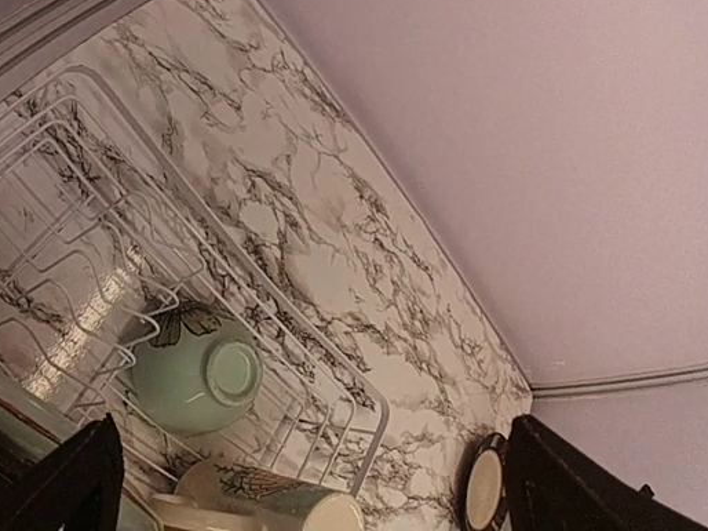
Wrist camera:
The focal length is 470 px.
Input: Scanning this image left to right, as in English, would you reach the rack @ x=37, y=251 before or after the centre?
Output: before
Input: To set a sponge in the opposite half of the image from the part of the rack @ x=37, y=251, should the robot put it in the left or right half?
Output: right
